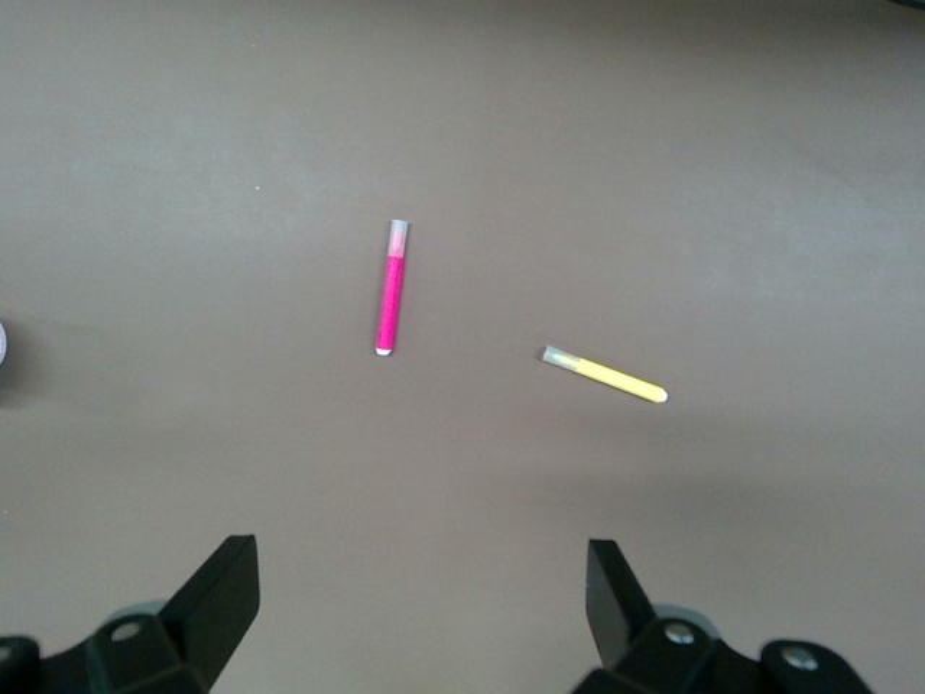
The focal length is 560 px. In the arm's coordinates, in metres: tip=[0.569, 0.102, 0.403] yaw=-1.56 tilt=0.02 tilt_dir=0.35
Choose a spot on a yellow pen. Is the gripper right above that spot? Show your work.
Yellow pen: at (557, 357)
Going straight down, the gripper lands at: (453, 367)
Gap right in the image ~ 0.104 m
Gap up in the image ~ 0.010 m
Image right, in the arm's axes = (cos(yaw), sin(yaw)) = (cos(-1.56), sin(-1.56)) = (0.011, -1.000)
Image up, in the arm's axes = (-sin(yaw), cos(yaw)) = (1.000, 0.011)
Move = gap right * image right + gap up * image up = 0.104 * (0.011, -1.000) + 0.010 * (1.000, 0.011) = (0.011, -0.104) m
Goal = tip + move = (0.569, 0.102) + (0.011, -0.104) = (0.580, -0.002) m
Distance to move = sqrt(0.011**2 + (-0.104)**2) = 0.105 m
Lined up (within 0.02 m)? 0.105 >= 0.02, so no
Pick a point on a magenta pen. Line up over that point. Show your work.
Magenta pen: at (399, 227)
Going straight down, the gripper lands at: (453, 367)
Gap right in the image ~ -0.050 m
Gap up in the image ~ 0.140 m
Image right, in the arm's axes = (cos(yaw), sin(yaw)) = (cos(-1.56), sin(-1.56)) = (0.011, -1.000)
Image up, in the arm's axes = (-sin(yaw), cos(yaw)) = (1.000, 0.011)
Move = gap right * image right + gap up * image up = -0.050 * (0.011, -1.000) + 0.140 * (1.000, 0.011) = (0.139, 0.052) m
Goal = tip + move = (0.569, 0.102) + (0.139, 0.052) = (0.708, 0.154) m
Distance to move = sqrt(0.139**2 + 0.052**2) = 0.148 m
Lined up to begin with (within 0.02 m)? 0.148 >= 0.02, so no
